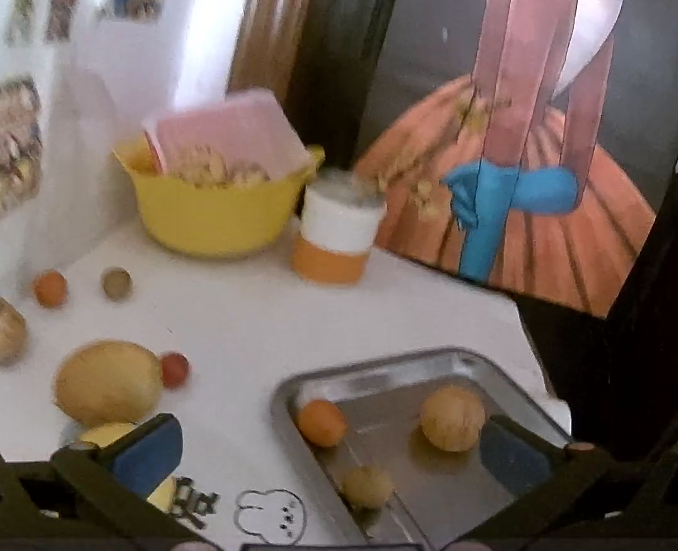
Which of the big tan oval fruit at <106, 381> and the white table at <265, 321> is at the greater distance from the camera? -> The white table.
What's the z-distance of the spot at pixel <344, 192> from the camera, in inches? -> 18.0 inches.
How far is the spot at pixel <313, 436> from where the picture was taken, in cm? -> 27.7 centimetres.
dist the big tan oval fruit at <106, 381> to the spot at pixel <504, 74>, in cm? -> 73.8 centimetres.
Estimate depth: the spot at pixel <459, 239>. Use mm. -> 833 millimetres.
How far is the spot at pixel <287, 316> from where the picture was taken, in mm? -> 419 millimetres.
